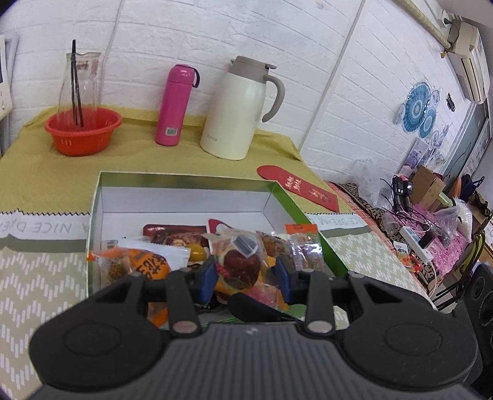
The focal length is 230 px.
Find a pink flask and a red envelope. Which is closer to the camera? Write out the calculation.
Pink flask: pixel (175, 104), depth ≈ 47.0 cm
Red envelope: pixel (299, 187), depth ≈ 56.8 cm
Comparison: 47.0 < 56.8
Closer: pink flask
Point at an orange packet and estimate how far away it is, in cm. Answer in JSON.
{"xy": [145, 261], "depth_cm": 15.3}
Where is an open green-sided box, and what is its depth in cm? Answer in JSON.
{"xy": [290, 202], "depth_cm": 35.6}
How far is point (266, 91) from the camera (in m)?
0.620
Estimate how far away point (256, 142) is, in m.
0.687
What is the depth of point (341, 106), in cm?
75.2
